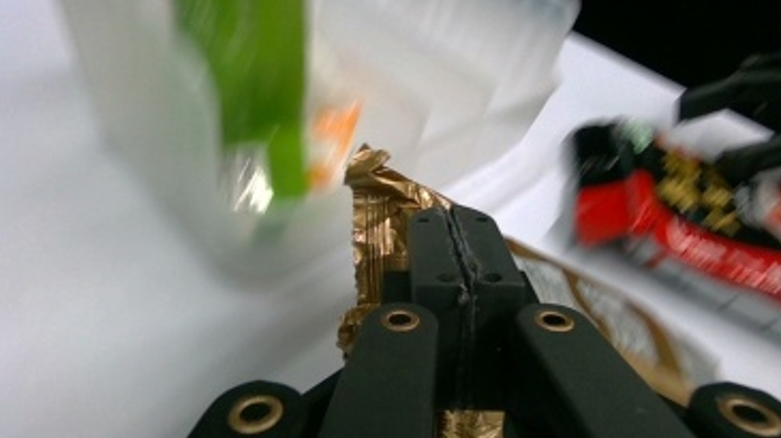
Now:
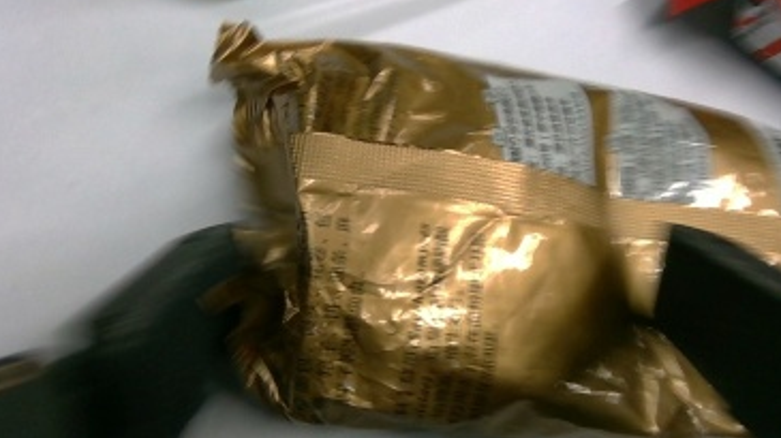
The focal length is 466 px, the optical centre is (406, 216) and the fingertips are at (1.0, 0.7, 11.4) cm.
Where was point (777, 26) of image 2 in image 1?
[650, 248]
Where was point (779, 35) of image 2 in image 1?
[652, 253]
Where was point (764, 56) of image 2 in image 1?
[648, 268]
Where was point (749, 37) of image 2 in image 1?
[636, 255]
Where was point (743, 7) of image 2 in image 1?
[628, 239]
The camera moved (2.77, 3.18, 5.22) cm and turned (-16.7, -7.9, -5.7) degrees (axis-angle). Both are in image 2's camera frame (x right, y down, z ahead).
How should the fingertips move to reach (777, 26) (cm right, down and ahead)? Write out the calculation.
In image 1: (650, 248)
Lens distortion: small
With the camera's turn undone = (650, 248) rotated by (16.7, 7.9, 5.7) degrees = (746, 138)
Disparity in y = 138 - 26 = 112 px
Pixels from centre = 138 - 216 = -78 px
Depth = (focal length * move down - pixels from centre * move ahead) / disparity = (466 * 3.18 - (-78) * 5.22) / 112 = (1481.88 - (-407.16)) / 112 = 1889.04 / 112 = 16.9 cm
Right of the camera: about 13.6 cm
Down from the camera: about -7.0 cm
From the fingertips = (right, down, depth) - fingertips = (13.6, -7.0, 16.9) - (1.0, 0.7, 11.4) = (12.6, -7.7, 5.5) cm
If I closed now, would that point be between the fingertips? no
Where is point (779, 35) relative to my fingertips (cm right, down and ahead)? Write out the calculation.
In image 1: (652, 253)
Lens distortion: small
With the camera's turn undone = (652, 253) rotated by (16.7, 7.9, 5.7) degrees = (747, 143)
Disparity in y = 143 - 35 = 108 px
Pixels from centre = 143 - 216 = -73 px
Depth = (focal length * move down - pixels from centre * move ahead) / disparity = (466 * 3.18 - (-73) * 5.22) / 108 = (1481.88 - (-381.06)) / 108 = 1862.94 / 108 = 17.2 cm
Right of the camera: about 13.9 cm
Down from the camera: about -6.8 cm
From the fingertips = (right, down, depth) - fingertips = (13.9, -6.8, 17.2) - (1.0, 0.7, 11.4) = (12.9, -7.5, 5.8) cm
If I closed now, would that point be between the fingertips? no
